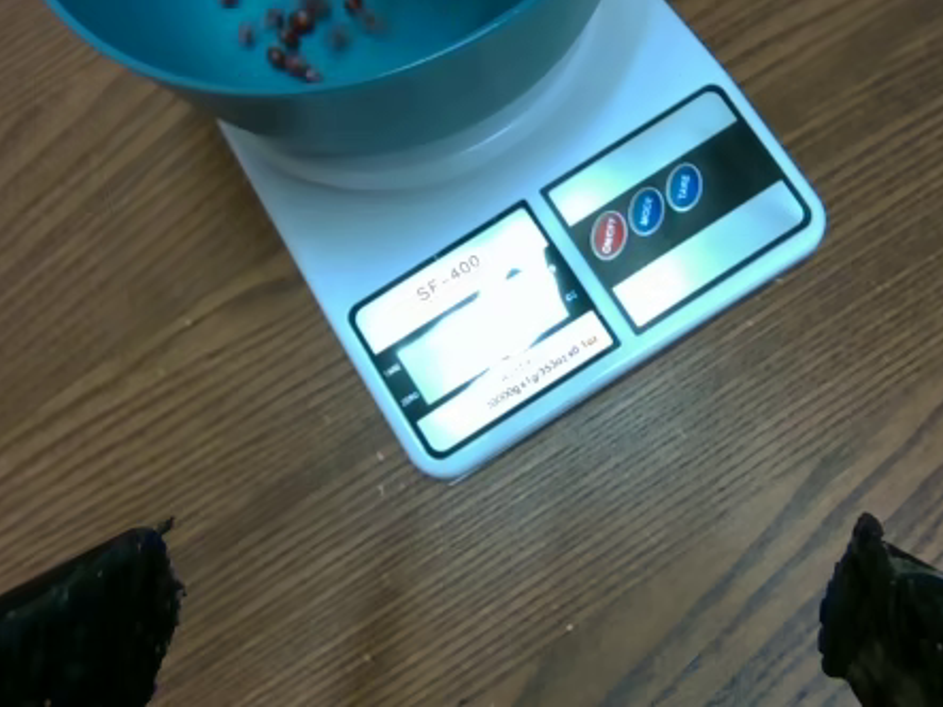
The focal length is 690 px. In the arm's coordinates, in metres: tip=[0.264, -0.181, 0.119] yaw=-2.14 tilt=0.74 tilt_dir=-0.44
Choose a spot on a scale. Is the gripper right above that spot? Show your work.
Scale: pixel (518, 252)
Spot straight below the gripper: (557, 544)
Error right in the image ≈ -0.009 m
Error up in the image ≈ 0.089 m
Image right, in the arm's axes = (cos(yaw), sin(yaw)) = (cos(-2.14), sin(-2.14)) = (-0.539, -0.842)
Image up, in the arm's axes = (-sin(yaw), cos(yaw)) = (0.842, -0.539)
Move = error right · image right + error up · image up = -0.009 · (-0.539, -0.842) + 0.089 · (0.842, -0.539) = (0.080, -0.040) m
New position = tip + move = (0.264, -0.181) + (0.080, -0.040) = (0.344, -0.221) m
Distance to move = √(0.080² + (-0.040)²) = 0.089 m
Lined up (within 0.02 m)? 0.089 ≥ 0.02, so no
